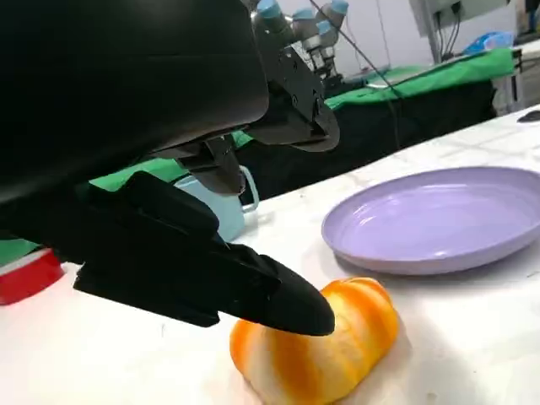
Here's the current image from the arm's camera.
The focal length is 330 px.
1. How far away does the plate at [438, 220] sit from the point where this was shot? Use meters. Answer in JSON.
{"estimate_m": 0.329}
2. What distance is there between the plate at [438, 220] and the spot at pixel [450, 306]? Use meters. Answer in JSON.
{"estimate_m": 0.131}
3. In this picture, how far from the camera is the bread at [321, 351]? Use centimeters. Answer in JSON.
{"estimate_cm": 16.7}
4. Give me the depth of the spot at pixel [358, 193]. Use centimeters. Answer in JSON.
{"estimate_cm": 39.6}
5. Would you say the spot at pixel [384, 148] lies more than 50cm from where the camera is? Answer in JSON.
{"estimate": true}
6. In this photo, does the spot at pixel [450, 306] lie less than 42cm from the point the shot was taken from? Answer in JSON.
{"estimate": true}
